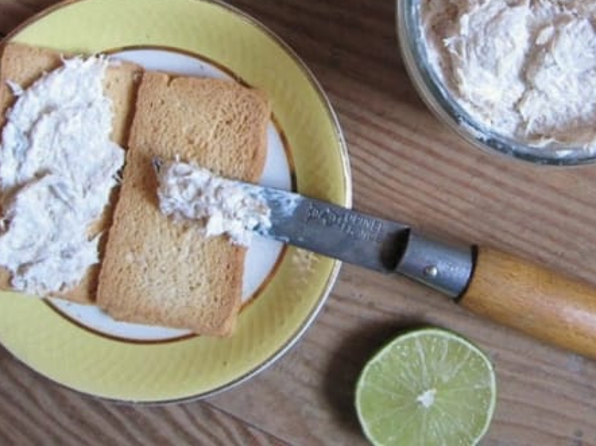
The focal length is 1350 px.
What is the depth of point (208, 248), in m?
0.48
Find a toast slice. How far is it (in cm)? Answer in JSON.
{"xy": [23, 76], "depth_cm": 47.5}
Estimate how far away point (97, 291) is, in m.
0.48
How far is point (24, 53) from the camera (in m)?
0.47
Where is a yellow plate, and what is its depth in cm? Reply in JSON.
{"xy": [281, 287], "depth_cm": 47.9}
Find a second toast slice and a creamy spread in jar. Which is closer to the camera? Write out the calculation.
Second toast slice: pixel (162, 244), depth ≈ 47.8 cm
Creamy spread in jar: pixel (558, 8), depth ≈ 42.2 cm
Compare the depths: 42.2 < 47.8
Closer: creamy spread in jar
